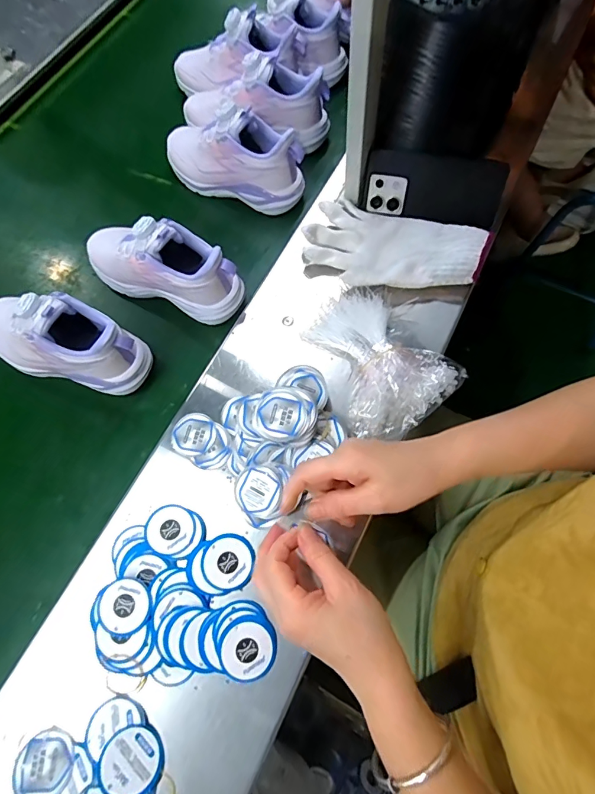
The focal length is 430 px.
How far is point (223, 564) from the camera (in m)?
0.406
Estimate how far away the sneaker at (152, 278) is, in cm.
52.9
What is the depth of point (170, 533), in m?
0.419
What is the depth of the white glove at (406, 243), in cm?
51.1
